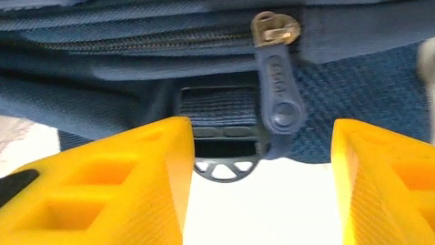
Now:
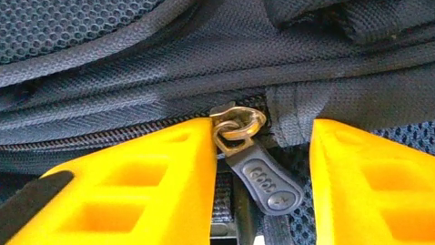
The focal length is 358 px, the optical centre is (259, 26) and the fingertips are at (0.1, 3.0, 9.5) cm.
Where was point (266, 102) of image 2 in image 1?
[299, 19]
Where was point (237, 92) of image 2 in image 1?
[276, 9]
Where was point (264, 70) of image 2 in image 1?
out of view
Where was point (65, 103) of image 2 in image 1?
[130, 6]
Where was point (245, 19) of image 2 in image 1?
out of view
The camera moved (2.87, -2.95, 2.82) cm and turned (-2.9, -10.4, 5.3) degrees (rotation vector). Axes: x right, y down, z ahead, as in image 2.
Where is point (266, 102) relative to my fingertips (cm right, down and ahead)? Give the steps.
Same point in image 1: (299, 19)
Lens distortion: small
Corrected for the turn = (299, 19) rotated by (2.9, 10.4, -5.3) degrees = (365, -7)
Disparity in y = -7 - 102 = -109 px
Pixels from centre = -7 - 26 = -33 px
Depth = (focal length · move down - pixels from centre · move ahead) / disparity = (358 · (-2.95) - (-33) · 2.82) / (-109) = (-1056.1 - (-93.06)) / (-109) = -963.04 / (-109) = 8.8 cm
Right of the camera = (x - centre x) · depth / focal length = (266 - 259) · 8.8 / 358 = 0.2 cm
Down from the camera = (y - centre y) · depth / focal length = (102 - 26) · 8.8 / 358 = 1.9 cm
Offset = (right, down, depth) - fingertips = (0.2, 1.9, 8.8) - (0.1, 3.0, 9.5) = (0.1, -1.1, -0.7) cm
Between the fingers? maybe
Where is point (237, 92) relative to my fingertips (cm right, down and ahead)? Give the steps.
Same point in image 1: (276, 9)
Lens distortion: small
Corrected for the turn = (276, 9) rotated by (2.9, 10.4, -5.3) degrees = (340, -15)
Disparity in y = -15 - 92 = -107 px
Pixels from centre = -15 - 26 = -41 px
Depth = (focal length · move down - pixels from centre · move ahead) / disparity = (358 · (-2.95) - (-41) · 2.82) / (-107) = (-1056.1 - (-115.62)) / (-107) = -940.48 / (-107) = 8.8 cm
Right of the camera = (x - centre x) · depth / focal length = (237 - 259) · 8.8 / 358 = -0.5 cm
Down from the camera = (y - centre y) · depth / focal length = (92 - 26) · 8.8 / 358 = 1.6 cm
Offset = (right, down, depth) - fingertips = (-0.5, 1.6, 8.8) - (0.1, 3.0, 9.5) = (-0.6, -1.4, -0.7) cm
Between the fingers? maybe
